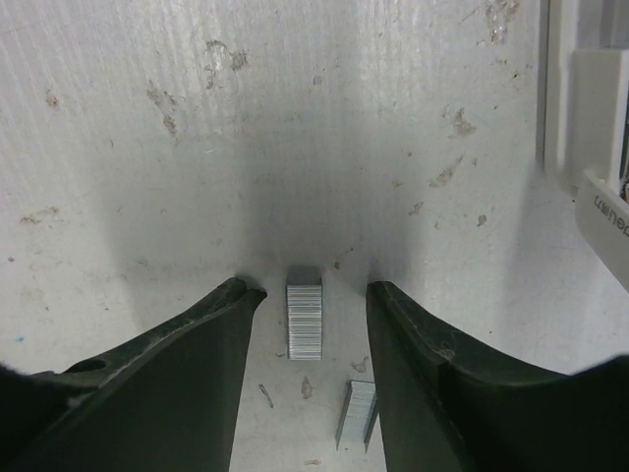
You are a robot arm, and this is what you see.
1. I'm trying to figure out if the point at (99, 251) or the point at (608, 145) is closer to the camera. Which? Return JSON.
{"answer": "point at (608, 145)"}
2. From where the camera stands, is the point at (15, 223) or the point at (217, 42) closer? Return JSON.
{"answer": "point at (217, 42)"}
3. Checking: how far is the point at (385, 87) from my camera right now? Give it in millimetres. Return JSON.
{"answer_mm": 125}
4. What is the depth value of the point at (403, 22)? Give it in millimetres. Return JSON.
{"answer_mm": 117}
5. Depth to the point at (308, 127), please. Give it in millimetres. Return JSON.
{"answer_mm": 129}
6. How far is the point at (608, 145) away from the point at (15, 223)? Give it in millimetres. Return JSON.
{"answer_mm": 178}
